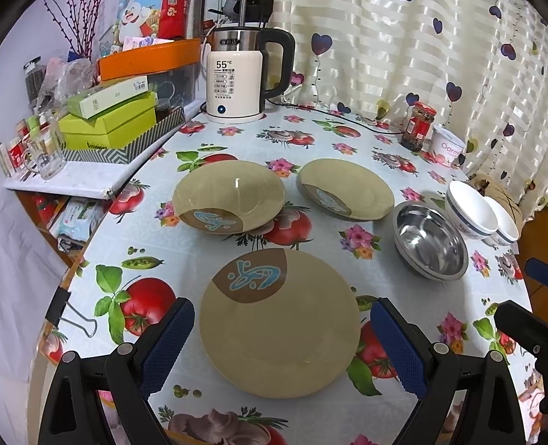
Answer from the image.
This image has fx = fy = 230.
(1) I want to know how far point (277, 136) is from the camera.
Solution: 45.3 cm
(2) How far into the scene is point (259, 231), counting from the camera?
Solution: 27.3 cm
(3) Can you tell how far point (431, 366) is from the camera?
Solution: 5.4 cm
